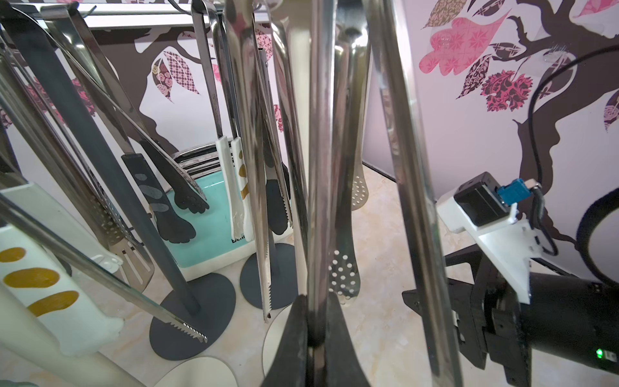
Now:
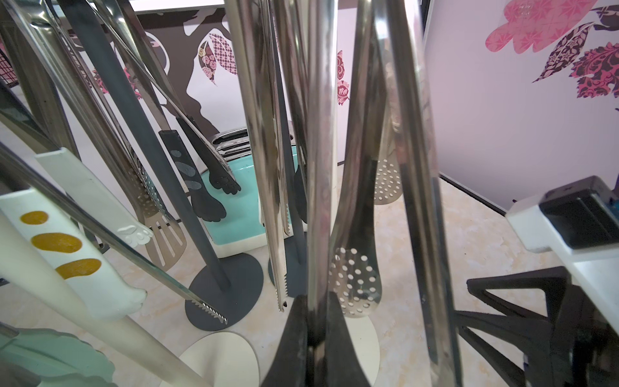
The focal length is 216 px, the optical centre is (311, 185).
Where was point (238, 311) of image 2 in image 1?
[212, 333]
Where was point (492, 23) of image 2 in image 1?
[423, 50]
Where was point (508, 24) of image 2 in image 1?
[434, 52]
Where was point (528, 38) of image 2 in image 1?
[449, 63]
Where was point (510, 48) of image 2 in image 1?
[437, 71]
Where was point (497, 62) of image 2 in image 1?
[429, 82]
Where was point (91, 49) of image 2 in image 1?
[43, 75]
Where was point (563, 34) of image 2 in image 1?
[473, 61]
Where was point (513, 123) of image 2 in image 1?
[445, 132]
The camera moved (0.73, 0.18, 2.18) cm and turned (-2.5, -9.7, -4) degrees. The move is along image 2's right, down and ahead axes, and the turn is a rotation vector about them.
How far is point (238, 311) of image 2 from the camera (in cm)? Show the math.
In image 1: (212, 333)
Lens distortion: small, but non-square pixels can throw off triangulation
Estimated depth ~ 35.6 cm
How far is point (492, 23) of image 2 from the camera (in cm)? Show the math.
In image 1: (423, 50)
Lens distortion: small, but non-square pixels can throw off triangulation
Estimated depth ~ 47.3 cm
